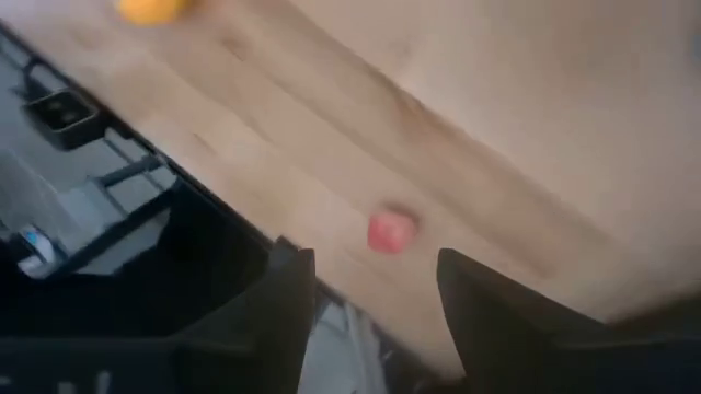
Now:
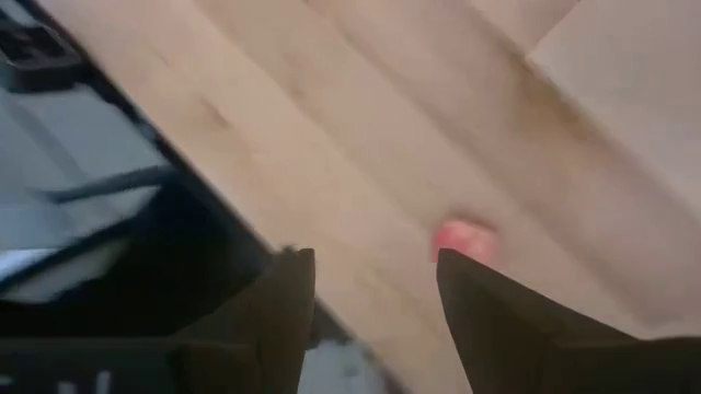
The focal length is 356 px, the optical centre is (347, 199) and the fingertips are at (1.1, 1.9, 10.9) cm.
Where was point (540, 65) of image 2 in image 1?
[408, 90]
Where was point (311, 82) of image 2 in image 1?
[256, 112]
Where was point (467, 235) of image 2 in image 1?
[391, 223]
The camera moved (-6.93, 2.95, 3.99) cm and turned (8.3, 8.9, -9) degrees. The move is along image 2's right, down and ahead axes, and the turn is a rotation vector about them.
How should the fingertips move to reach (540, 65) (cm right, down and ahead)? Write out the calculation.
In image 1: (408, 90)
Lens distortion: small
Without the rotation = (408, 90) rotated by (-8.3, -8.9, 9) degrees = (363, 152)
Disparity in x = 363 - 540 = -177 px
Pixels from centre = 363 - 347 = 16 px
Depth = (focal length · move right - pixels from centre · move ahead) / disparity = (356 · (-6.93) - 16 · 3.99) / (-177) = (-2467.08 - 63.84) / (-177) = -2530.92 / (-177) = 14.3 cm
Right of the camera = (x - centre x) · depth / focal length = (540 - 347) · 14.3 / 356 = 7.8 cm
Down from the camera = (y - centre y) · depth / focal length = (65 - 199) · 14.3 / 356 = -5.4 cm
From the fingertips = (right, down, depth) - fingertips = (7.8, -5.4, 14.3) - (1.1, 1.9, 10.9) = (6.7, -7.3, 3.4) cm
Would the fingertips close on that exact spot? no
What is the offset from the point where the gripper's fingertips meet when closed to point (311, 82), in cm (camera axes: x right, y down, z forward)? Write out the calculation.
In image 1: (256, 112)
Lens distortion: small
Without the rotation = (256, 112) rotated by (-8.3, -8.9, 9) degrees = (209, 144)
Disparity in x = 209 - 311 = -102 px
Pixels from centre = 209 - 347 = -138 px
Depth = (focal length · move right - pixels from centre · move ahead) / disparity = (356 · (-6.93) - (-138) · 3.99) / (-102) = (-2467.08 - (-550.62)) / (-102) = -1916.46 / (-102) = 18.8 cm
Right of the camera = (x - centre x) · depth / focal length = (311 - 347) · 18.8 / 356 = -1.9 cm
Down from the camera = (y - centre y) · depth / focal length = (82 - 199) · 18.8 / 356 = -6.2 cm
From the fingertips = (right, down, depth) - fingertips = (-1.9, -6.2, 18.8) - (1.1, 1.9, 10.9) = (-3.0, -8.1, 7.9) cm
Would the fingertips close on that exact spot? no
